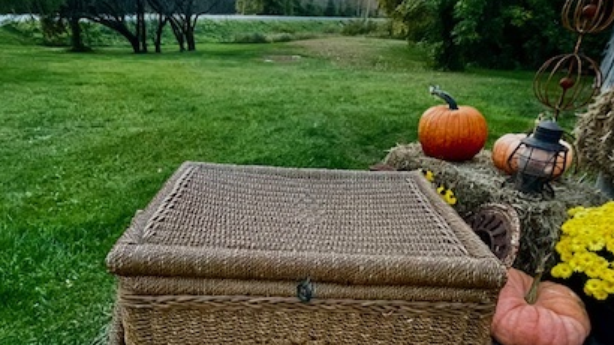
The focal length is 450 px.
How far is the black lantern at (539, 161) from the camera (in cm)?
217.6
